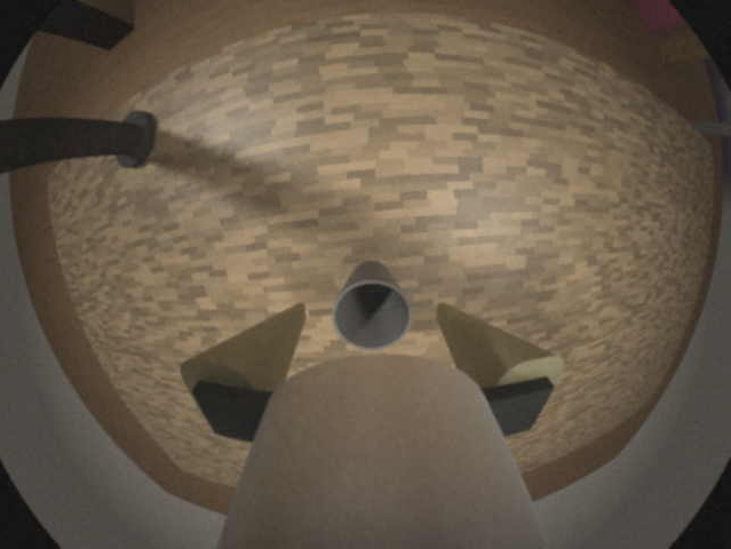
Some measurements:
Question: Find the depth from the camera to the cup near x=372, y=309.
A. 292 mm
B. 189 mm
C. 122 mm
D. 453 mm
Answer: A. 292 mm

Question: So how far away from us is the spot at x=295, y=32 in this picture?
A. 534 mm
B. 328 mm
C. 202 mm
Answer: C. 202 mm

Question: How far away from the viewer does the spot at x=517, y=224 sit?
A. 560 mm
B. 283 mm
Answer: B. 283 mm

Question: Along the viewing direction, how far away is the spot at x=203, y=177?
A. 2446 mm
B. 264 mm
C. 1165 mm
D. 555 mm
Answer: B. 264 mm

